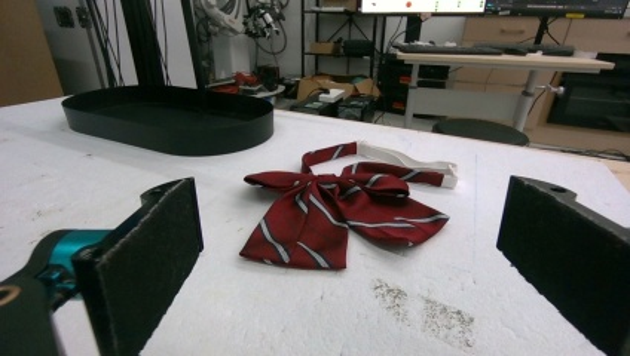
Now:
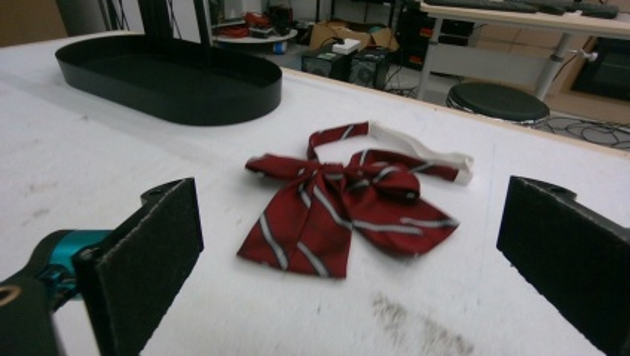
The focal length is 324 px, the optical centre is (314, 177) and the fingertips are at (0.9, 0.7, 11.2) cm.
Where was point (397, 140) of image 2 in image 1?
[384, 155]
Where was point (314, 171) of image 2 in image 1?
[308, 182]
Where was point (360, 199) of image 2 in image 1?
[354, 202]
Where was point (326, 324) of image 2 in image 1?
[330, 308]
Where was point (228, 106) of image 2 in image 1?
[224, 135]
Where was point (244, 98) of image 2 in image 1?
[239, 127]
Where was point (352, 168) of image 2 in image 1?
[344, 177]
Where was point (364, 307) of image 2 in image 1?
[366, 292]
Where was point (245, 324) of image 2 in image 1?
[252, 312]
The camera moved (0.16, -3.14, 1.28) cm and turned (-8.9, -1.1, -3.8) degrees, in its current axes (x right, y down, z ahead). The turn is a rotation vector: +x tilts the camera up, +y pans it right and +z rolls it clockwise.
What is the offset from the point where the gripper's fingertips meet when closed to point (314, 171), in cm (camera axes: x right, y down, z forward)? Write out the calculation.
Same point in image 1: (308, 182)
Lens distortion: small
Corrected for the turn = (308, 182) rotated by (8.9, 1.1, 3.8) degrees = (316, 131)
Shift in y = 131 - 171 = -40 px
Pixels from centre = 131 - 177 = -46 px
Depth = (focal length * move down - pixels from centre * move ahead) / shift = (324 * (-3.14) - (-46) * 1.28) / (-40) = (-1017.36 - (-58.88)) / (-40) = -958.48 / (-40) = 24.0 cm
Right of the camera = (x - centre x) * depth / focal length = (314 - 314) * 24.0 / 324 = 0.0 cm
Down from the camera = (y - centre y) * depth / focal length = (171 - 177) * 24.0 / 324 = -0.4 cm
Offset = (right, down, depth) - fingertips = (0.0, -0.4, 24.0) - (0.9, 0.7, 11.2) = (-0.9, -1.1, 12.8) cm
Between the fingers? no
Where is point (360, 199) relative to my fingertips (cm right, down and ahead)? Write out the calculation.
Same point in image 1: (354, 202)
Lens distortion: small
Corrected for the turn = (354, 202) rotated by (8.9, 1.1, 3.8) degrees = (360, 154)
Shift in y = 154 - 199 = -45 px
Pixels from centre = 154 - 177 = -23 px
Depth = (focal length * move down - pixels from centre * move ahead) / shift = (324 * (-3.14) - (-23) * 1.28) / (-45) = (-1017.36 - (-29.44)) / (-45) = -987.92 / (-45) = 22.0 cm
Right of the camera = (x - centre x) * depth / focal length = (360 - 314) * 22.0 / 324 = 3.1 cm
Down from the camera = (y - centre y) * depth / focal length = (199 - 177) * 22.0 / 324 = 1.5 cm
Offset = (right, down, depth) - fingertips = (3.1, 1.5, 22.0) - (0.9, 0.7, 11.2) = (2.2, 0.8, 10.8) cm
Between the fingers? no
